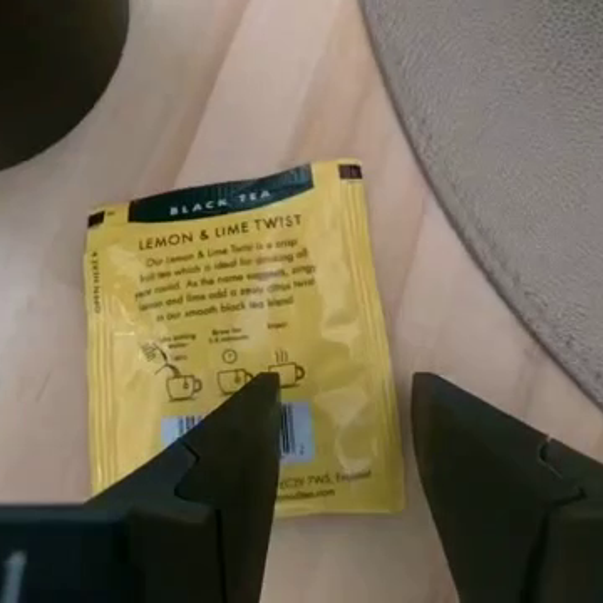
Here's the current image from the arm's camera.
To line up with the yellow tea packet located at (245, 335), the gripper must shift left.
